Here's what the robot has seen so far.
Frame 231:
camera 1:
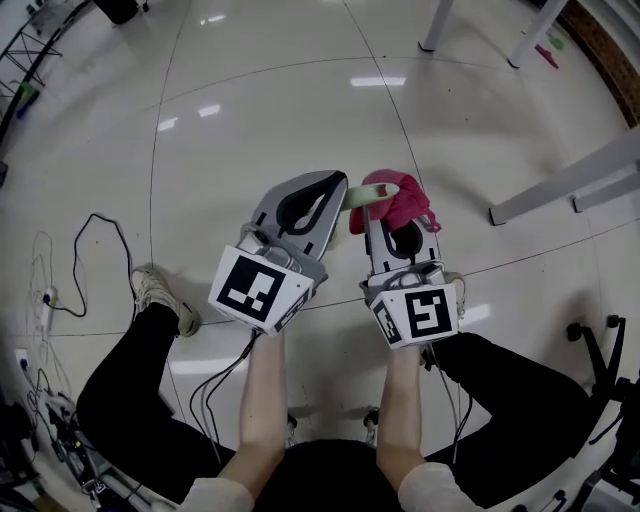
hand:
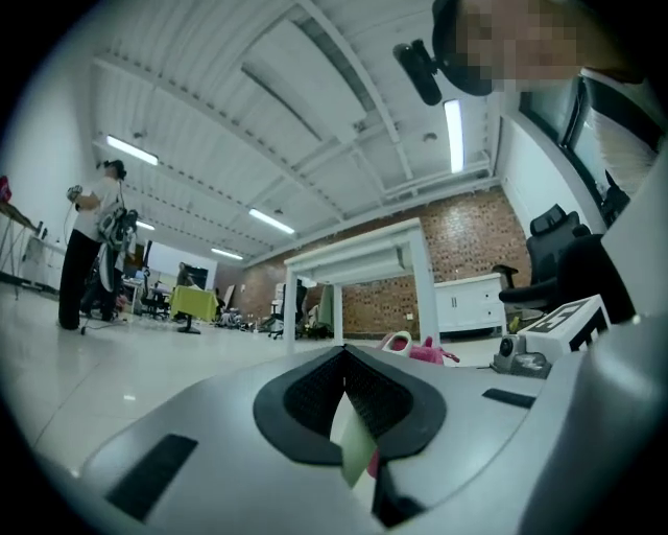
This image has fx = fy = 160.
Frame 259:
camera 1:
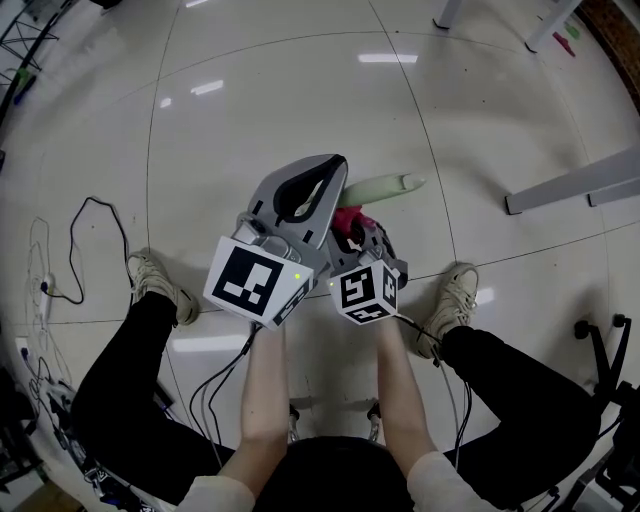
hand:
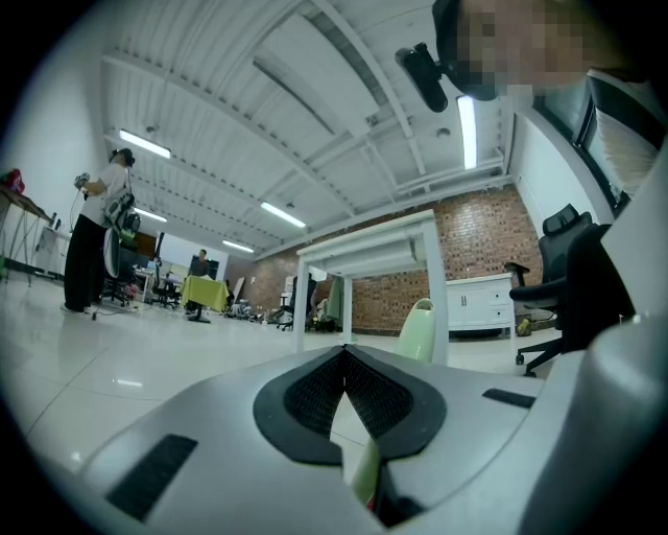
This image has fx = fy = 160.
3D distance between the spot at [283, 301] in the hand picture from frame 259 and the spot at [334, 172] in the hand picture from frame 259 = 263 cm
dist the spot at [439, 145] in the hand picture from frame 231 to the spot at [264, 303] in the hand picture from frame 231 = 559 cm
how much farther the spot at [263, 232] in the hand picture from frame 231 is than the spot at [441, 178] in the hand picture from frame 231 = 218 cm
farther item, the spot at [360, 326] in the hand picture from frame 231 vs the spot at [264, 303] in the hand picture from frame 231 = The spot at [264, 303] in the hand picture from frame 231
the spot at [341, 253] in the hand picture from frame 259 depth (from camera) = 82 cm
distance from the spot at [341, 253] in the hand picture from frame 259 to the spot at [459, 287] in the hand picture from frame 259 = 179 cm
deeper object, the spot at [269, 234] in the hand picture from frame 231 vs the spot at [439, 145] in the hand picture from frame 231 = The spot at [269, 234] in the hand picture from frame 231
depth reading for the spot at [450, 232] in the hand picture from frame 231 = 233 cm
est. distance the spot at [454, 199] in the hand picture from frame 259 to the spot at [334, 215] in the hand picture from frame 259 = 278 cm
